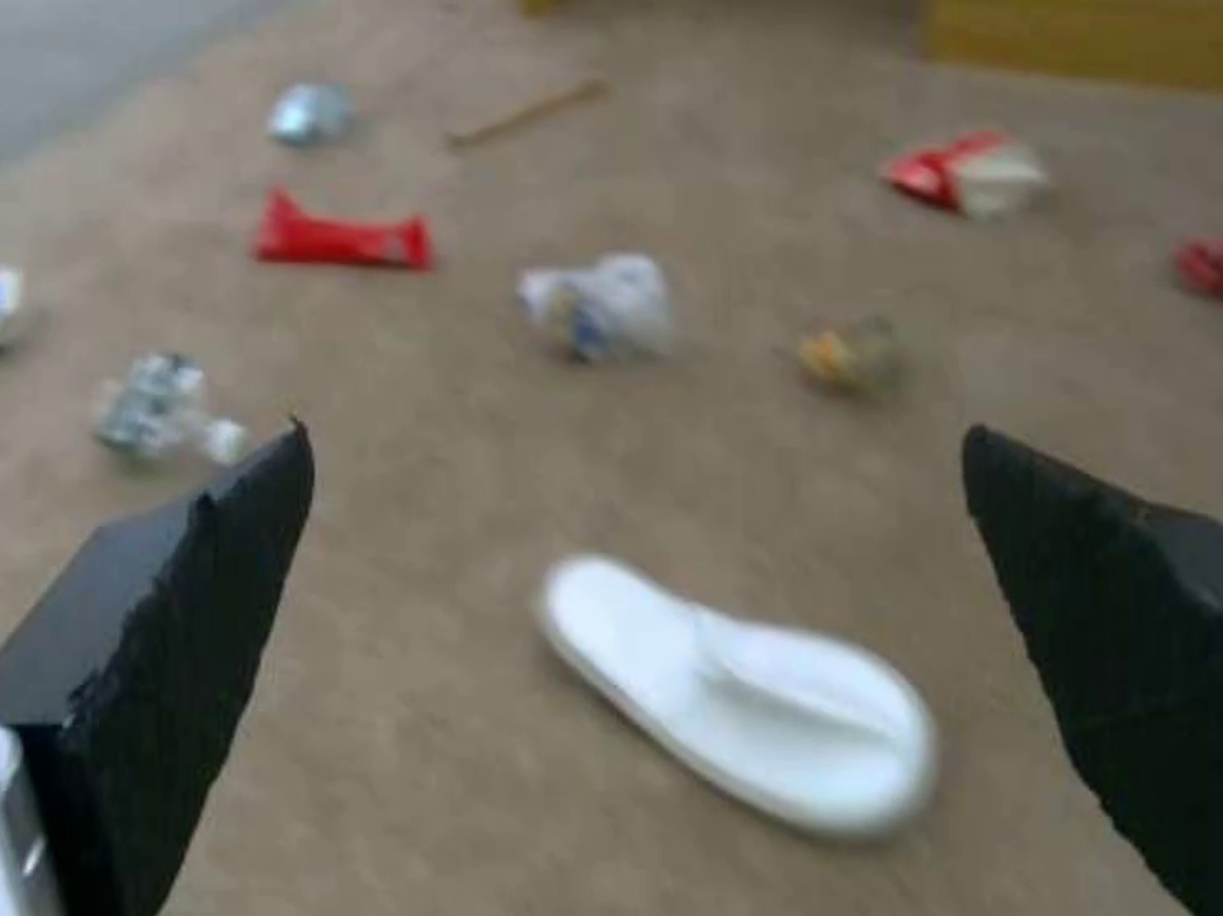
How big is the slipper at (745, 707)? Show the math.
Real size ≈ 25.6 cm
Opposite edges: (548, 638), (934, 774)
Size in the image = √((934 - 548)² + (774 - 638)²) = 409 px
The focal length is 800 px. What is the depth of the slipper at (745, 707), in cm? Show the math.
Distance = focal length · real size / size in the image = 800 · 25.6 / 409 = 50.1 cm
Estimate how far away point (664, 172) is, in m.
1.017
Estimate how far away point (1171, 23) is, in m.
0.981
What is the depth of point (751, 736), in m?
0.499
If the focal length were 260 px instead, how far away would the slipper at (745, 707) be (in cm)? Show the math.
Distance = focal length · real size / size in the image = 260 · 25.6 / 409 = 16.3 cm
